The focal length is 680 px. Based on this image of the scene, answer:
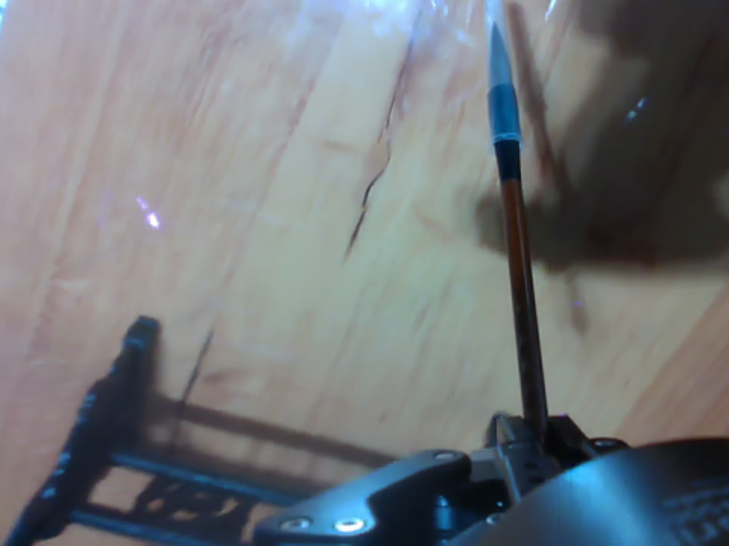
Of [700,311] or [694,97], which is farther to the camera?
[700,311]

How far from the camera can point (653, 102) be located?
1.216ft

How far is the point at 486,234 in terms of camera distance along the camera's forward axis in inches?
16.18

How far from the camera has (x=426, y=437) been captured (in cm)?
47.4

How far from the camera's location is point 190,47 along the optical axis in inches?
15.28

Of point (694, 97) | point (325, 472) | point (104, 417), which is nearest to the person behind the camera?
point (694, 97)

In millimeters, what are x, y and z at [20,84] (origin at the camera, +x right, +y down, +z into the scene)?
(-193, -107, 407)

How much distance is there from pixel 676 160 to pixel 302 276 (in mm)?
233

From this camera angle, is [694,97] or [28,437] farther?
[28,437]

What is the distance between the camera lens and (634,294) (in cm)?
41.6

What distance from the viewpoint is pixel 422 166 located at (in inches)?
15.70

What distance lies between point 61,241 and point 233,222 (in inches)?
4.28

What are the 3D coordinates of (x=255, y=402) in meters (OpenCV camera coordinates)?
(-0.074, 0.089, 0.476)

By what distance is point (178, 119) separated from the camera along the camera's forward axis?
1.327ft

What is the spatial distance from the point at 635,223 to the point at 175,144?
274 millimetres

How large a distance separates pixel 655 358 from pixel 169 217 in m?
0.319

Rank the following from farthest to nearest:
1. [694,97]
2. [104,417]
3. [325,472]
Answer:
[325,472] > [104,417] > [694,97]

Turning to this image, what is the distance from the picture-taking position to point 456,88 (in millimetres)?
380

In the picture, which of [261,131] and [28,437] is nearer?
[261,131]

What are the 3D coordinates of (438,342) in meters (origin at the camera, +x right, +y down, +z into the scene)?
(0.048, 0.045, 0.443)

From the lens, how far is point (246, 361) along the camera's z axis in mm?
464

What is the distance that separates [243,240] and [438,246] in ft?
0.392

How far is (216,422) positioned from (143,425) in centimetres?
5.1
